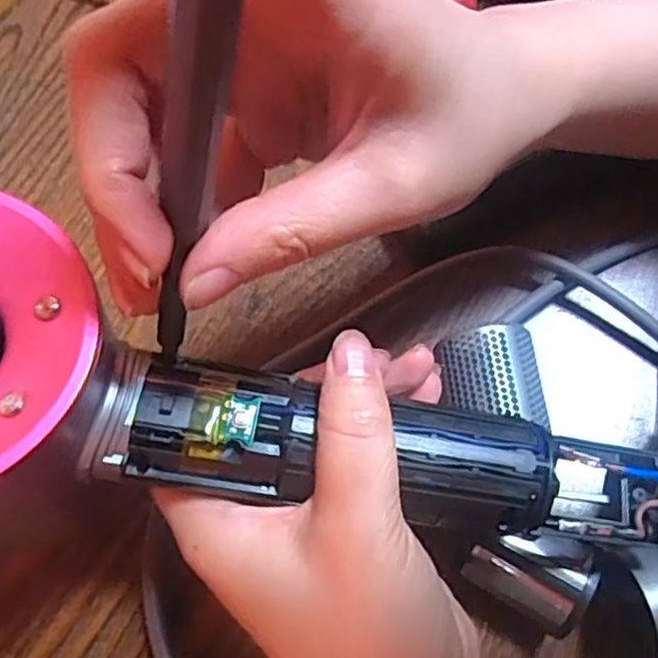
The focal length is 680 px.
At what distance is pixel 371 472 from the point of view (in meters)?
0.169

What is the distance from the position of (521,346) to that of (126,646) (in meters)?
0.175

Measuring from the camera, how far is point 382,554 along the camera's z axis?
0.167 meters

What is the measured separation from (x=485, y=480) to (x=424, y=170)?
0.087m

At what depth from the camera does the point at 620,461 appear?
0.682 feet

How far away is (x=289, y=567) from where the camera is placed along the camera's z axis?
0.177m

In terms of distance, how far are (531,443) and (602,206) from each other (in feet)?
0.490

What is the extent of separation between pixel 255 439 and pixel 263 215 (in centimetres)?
6.4

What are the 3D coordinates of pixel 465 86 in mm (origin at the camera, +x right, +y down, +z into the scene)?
(31, -54, 149)

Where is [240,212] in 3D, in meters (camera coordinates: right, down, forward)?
(-0.018, -0.025, 0.148)

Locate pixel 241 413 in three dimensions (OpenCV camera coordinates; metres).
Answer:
(-0.022, 0.022, 0.184)

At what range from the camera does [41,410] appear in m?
0.155

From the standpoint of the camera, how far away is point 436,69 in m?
0.142

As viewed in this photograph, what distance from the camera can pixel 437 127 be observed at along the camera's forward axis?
0.148 meters

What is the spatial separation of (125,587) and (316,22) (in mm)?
208

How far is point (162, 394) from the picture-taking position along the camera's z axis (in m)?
0.184

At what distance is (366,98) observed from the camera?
5.56 inches
